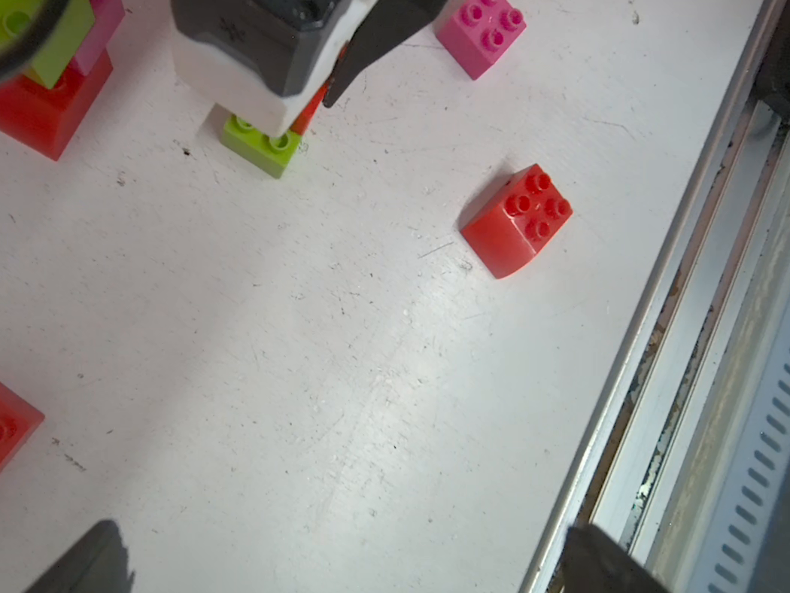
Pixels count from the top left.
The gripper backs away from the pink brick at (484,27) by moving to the left.
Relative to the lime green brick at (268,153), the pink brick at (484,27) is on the right in the image.
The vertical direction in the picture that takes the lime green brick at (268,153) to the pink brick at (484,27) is up.
